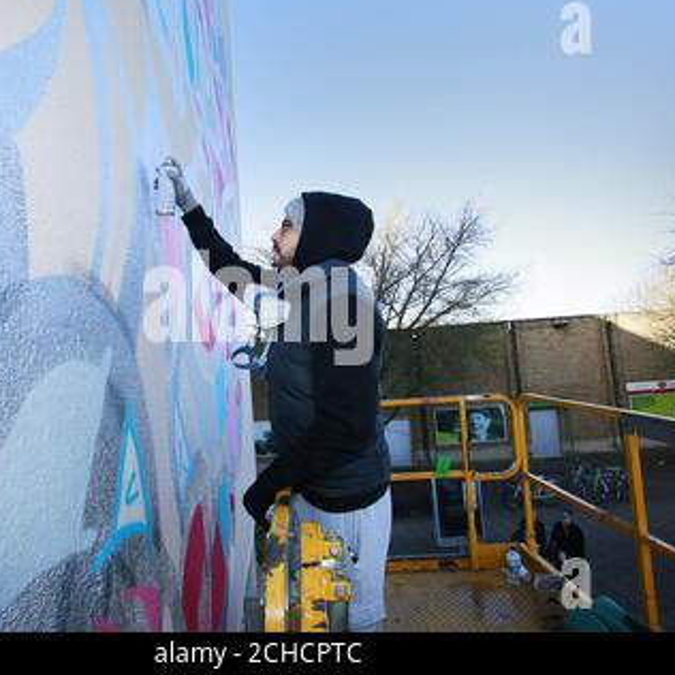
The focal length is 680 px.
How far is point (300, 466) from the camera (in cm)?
212.1
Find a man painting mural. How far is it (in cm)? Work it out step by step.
Pixel: (321, 379)
Edges: (287, 208), (372, 626)
Size in pixels = √((372 - 287)² + (626 - 208)²) = 427 px
Real size ≈ 133.6 cm
Distance = focal length · real size / size in pixels = 680 · 133.6 / 427 = 212.8 cm
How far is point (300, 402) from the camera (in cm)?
207.6
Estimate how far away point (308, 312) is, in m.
2.06
